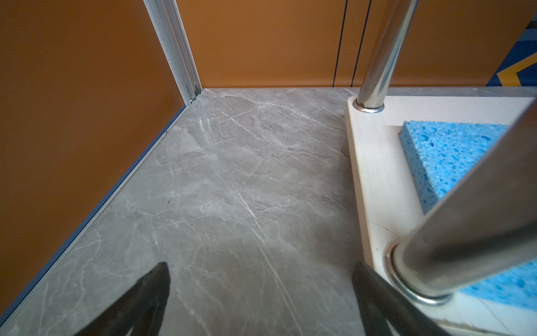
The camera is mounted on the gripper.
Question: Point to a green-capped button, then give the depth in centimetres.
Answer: green-capped button not found

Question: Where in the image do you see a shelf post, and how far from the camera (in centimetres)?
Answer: (465, 227), 6.1 cm

